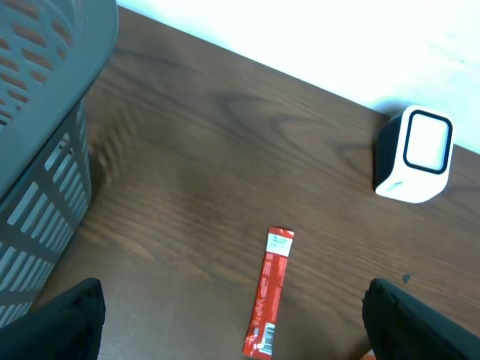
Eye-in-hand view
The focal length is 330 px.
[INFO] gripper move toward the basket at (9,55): left by 17.3 cm, then up by 5.0 cm, then forward by 19.4 cm
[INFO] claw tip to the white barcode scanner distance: 44.8 cm
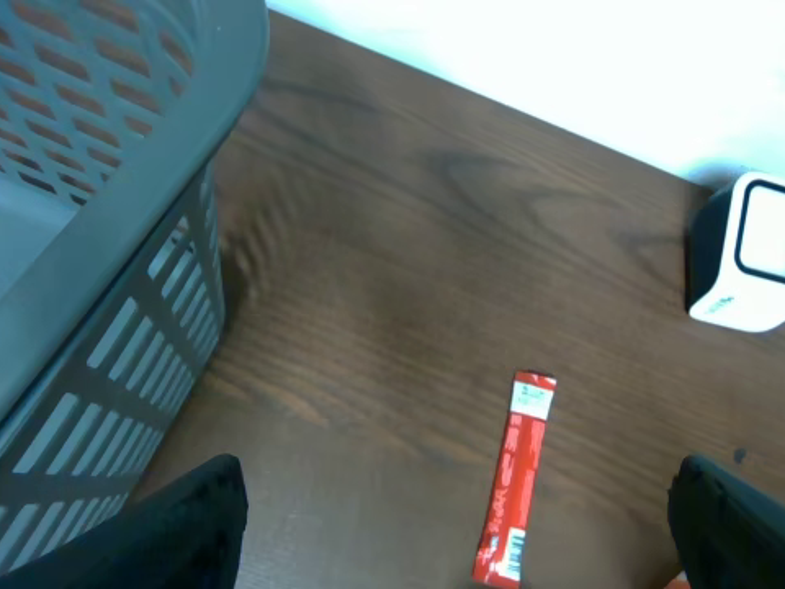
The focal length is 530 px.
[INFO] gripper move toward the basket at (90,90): left by 17.3 cm, then up by 5.0 cm, then forward by 19.3 cm
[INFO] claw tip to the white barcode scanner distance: 44.9 cm
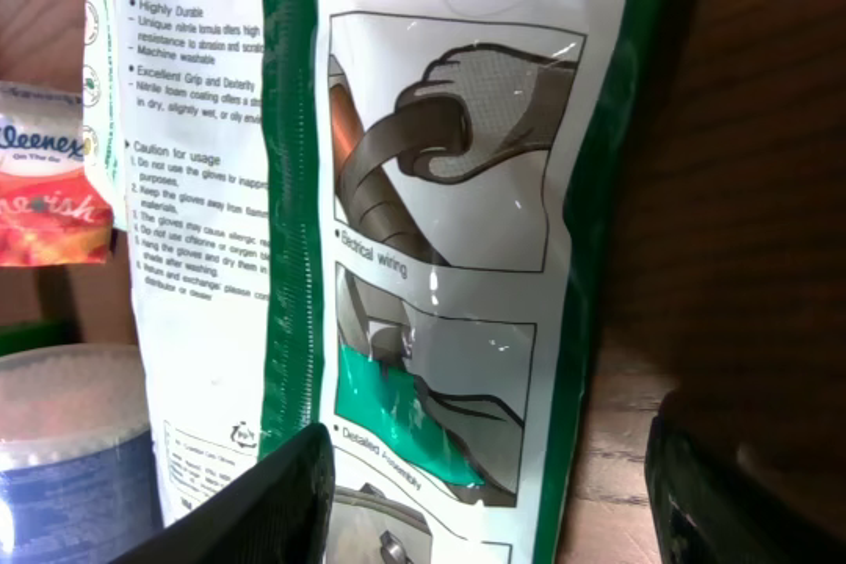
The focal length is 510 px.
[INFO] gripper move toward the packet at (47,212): left by 17.5 cm, then up by 1.2 cm, then forward by 12.1 cm
